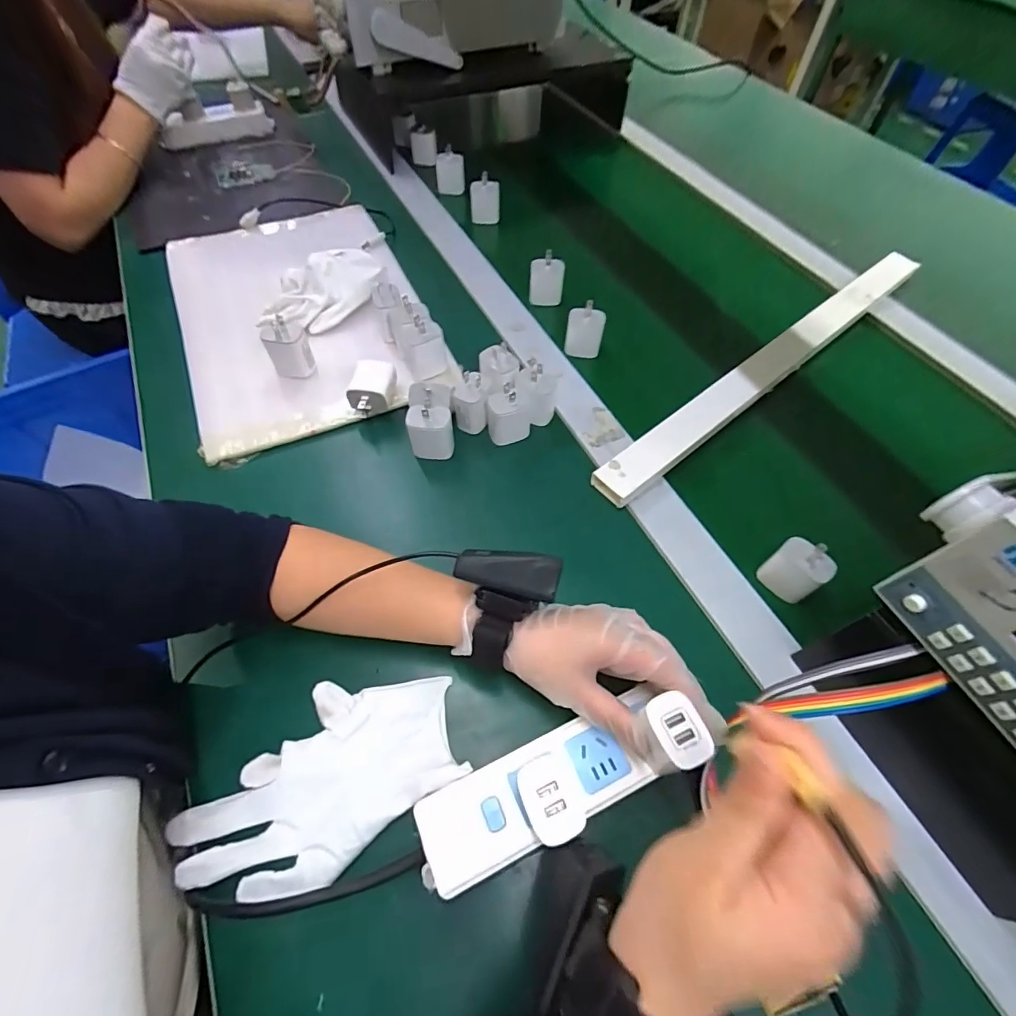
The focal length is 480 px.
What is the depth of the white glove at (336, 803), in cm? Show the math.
Edges: (185, 892), (450, 677)
Actual size ~ 22.9 cm
Size in pixels = sqrt((450 - 185)**2 + (892 - 677)**2) = 341 px
Distance from the camera = focal length * actual size / size in pixels = 480 * 22.9 / 341 = 32.2 cm
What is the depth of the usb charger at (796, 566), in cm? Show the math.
Edges: (772, 594), (824, 544)
Actual size ~ 6.1 cm
Size in pixels = sqrt((824 - 772)**2 + (594 - 544)**2) = 72 px
Distance from the camera = focal length * actual size / size in pixels = 480 * 6.1 / 72 = 40.7 cm
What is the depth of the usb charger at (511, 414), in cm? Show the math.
Edges: (508, 382), (508, 445)
Actual size ~ 6.3 cm
Size in pixels = 445 - 382 = 63 px
Distance from the camera = focal length * actual size / size in pixels = 480 * 6.3 / 63 = 48.0 cm
